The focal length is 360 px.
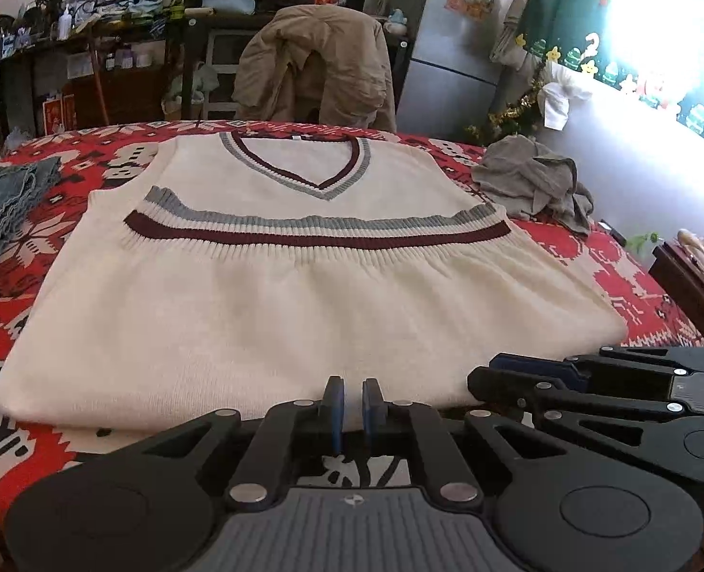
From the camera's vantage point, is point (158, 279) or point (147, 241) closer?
point (158, 279)

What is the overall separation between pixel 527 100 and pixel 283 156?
4.713 feet

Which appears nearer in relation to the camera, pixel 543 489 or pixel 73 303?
pixel 543 489

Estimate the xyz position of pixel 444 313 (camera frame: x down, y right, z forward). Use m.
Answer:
(0.017, 0.060, 0.228)

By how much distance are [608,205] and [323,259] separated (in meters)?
1.35

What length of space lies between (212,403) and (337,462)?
63mm

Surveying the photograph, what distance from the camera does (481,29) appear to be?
1.31 meters

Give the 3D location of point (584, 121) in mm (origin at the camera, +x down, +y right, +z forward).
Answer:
(-694, 948, 1123)

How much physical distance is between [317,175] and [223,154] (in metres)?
0.12

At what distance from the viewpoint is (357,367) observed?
0.18m

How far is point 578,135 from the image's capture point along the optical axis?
1.17m

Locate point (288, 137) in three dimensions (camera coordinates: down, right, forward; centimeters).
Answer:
(-21.8, -9.2, 48.4)

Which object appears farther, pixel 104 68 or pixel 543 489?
pixel 104 68

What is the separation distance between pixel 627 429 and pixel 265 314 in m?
0.18

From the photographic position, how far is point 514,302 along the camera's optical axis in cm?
25.2

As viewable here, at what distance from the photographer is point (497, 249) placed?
0.30m

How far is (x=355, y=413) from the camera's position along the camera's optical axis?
0.505 feet

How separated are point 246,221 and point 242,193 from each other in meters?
0.06

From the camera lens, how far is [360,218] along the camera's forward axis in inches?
12.17

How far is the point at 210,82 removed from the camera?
1476 millimetres

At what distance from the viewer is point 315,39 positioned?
898 millimetres

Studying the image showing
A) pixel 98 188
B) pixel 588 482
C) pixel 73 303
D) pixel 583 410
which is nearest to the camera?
pixel 588 482

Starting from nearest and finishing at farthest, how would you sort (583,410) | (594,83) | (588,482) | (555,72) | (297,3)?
(588,482), (583,410), (594,83), (555,72), (297,3)
